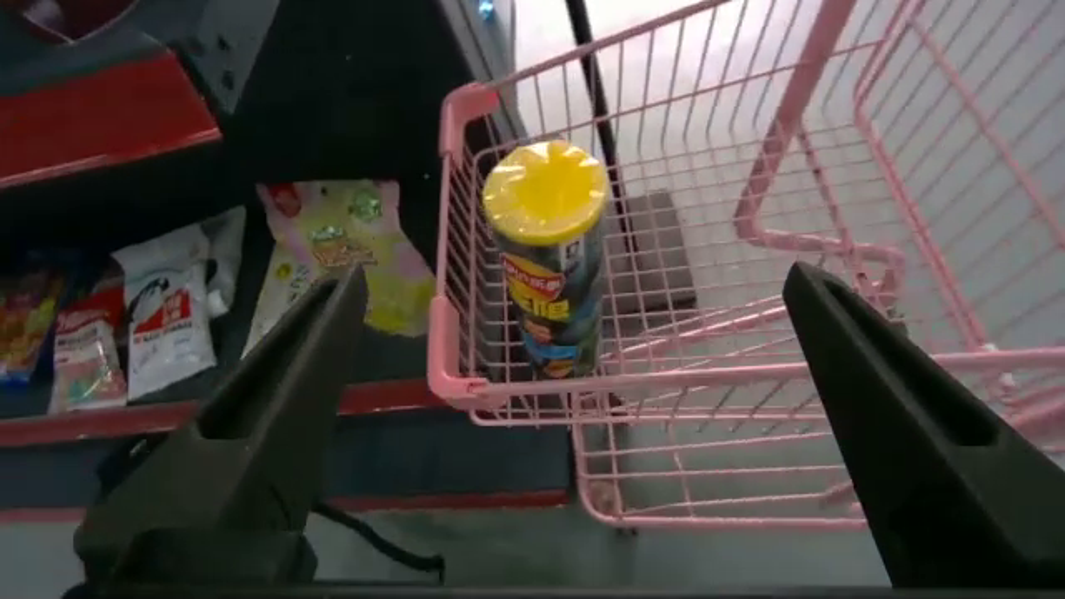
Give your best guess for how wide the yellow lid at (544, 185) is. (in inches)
Roughly 2.7in.
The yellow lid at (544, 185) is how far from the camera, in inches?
The depth is 11.8in.
